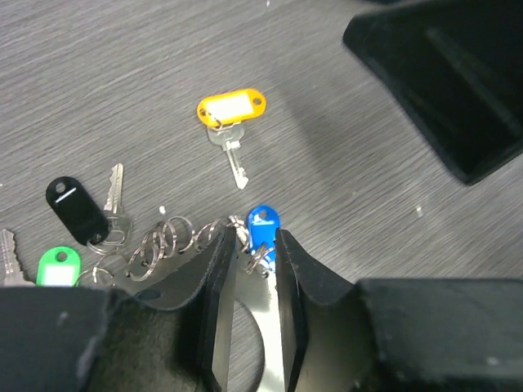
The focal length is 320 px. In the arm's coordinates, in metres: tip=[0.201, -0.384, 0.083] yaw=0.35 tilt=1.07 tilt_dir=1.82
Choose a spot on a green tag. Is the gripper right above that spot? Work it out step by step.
Green tag: pixel (60, 263)
Spot straight below the gripper: (238, 243)
Error right in the image ≈ -0.105 m
Error up in the image ≈ -0.014 m
Image right, in the arm's axes = (cos(yaw), sin(yaw)) = (cos(0.35), sin(0.35)) = (0.939, 0.343)
Image up, in the arm's axes = (-sin(yaw), cos(yaw)) = (-0.343, 0.939)
Move = error right * image right + error up * image up = -0.105 * (0.939, 0.343) + (-0.014) * (-0.343, 0.939) = (-0.094, -0.049) m
Target = tip + move = (0.201, -0.384) + (-0.094, -0.049) = (0.107, -0.433) m
Distance to move = sqrt((-0.094)^2 + (-0.049)^2) = 0.106 m
Lined up (within 0.02 m)? 0.106 >= 0.02, so no
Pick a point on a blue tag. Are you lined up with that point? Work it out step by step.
Blue tag: pixel (264, 218)
Spot straight below the gripper: (238, 243)
Error right in the image ≈ 0.018 m
Error up in the image ≈ 0.017 m
Image right, in the arm's axes = (cos(yaw), sin(yaw)) = (cos(0.35), sin(0.35)) = (0.939, 0.343)
Image up, in the arm's axes = (-sin(yaw), cos(yaw)) = (-0.343, 0.939)
Move = error right * image right + error up * image up = 0.018 * (0.939, 0.343) + 0.017 * (-0.343, 0.939) = (0.011, 0.022) m
Target = tip + move = (0.201, -0.384) + (0.011, 0.022) = (0.212, -0.362) m
Distance to move = sqrt(0.011^2 + 0.022^2) = 0.025 m
Lined up (within 0.02 m)? 0.025 >= 0.02, so no
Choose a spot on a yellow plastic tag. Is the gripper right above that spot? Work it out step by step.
Yellow plastic tag: pixel (234, 106)
Spot straight below the gripper: (238, 243)
Error right in the image ≈ -0.005 m
Error up in the image ≈ 0.092 m
Image right, in the arm's axes = (cos(yaw), sin(yaw)) = (cos(0.35), sin(0.35)) = (0.939, 0.343)
Image up, in the arm's axes = (-sin(yaw), cos(yaw)) = (-0.343, 0.939)
Move = error right * image right + error up * image up = -0.005 * (0.939, 0.343) + 0.092 * (-0.343, 0.939) = (-0.036, 0.085) m
Target = tip + move = (0.201, -0.384) + (-0.036, 0.085) = (0.165, -0.299) m
Distance to move = sqrt((-0.036)^2 + 0.085^2) = 0.092 m
Lined up (within 0.02 m)? 0.092 >= 0.02, so no
